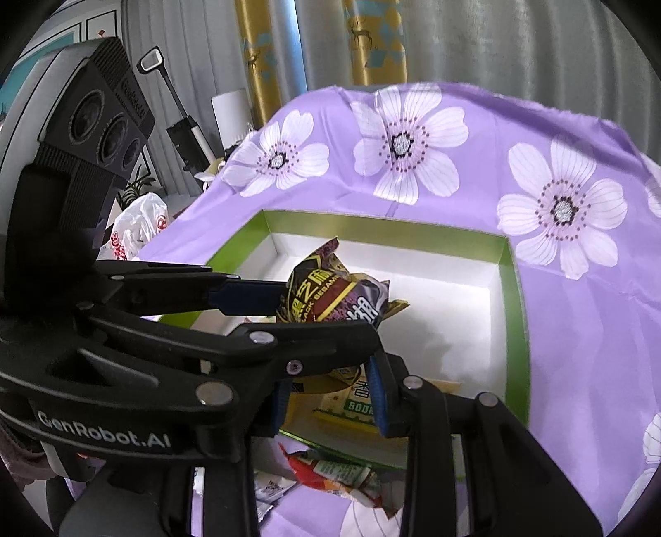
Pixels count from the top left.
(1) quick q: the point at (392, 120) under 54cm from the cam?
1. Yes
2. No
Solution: 1. Yes
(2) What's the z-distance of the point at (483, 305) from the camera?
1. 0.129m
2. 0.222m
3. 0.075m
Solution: 2. 0.222m
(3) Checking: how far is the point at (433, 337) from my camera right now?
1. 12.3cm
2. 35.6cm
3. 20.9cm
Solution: 3. 20.9cm
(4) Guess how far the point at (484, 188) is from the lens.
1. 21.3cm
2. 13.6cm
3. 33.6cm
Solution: 3. 33.6cm
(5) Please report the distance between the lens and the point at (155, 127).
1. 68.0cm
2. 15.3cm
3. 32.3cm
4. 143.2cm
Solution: 4. 143.2cm
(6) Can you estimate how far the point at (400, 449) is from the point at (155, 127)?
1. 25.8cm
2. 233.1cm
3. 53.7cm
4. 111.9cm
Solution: 2. 233.1cm
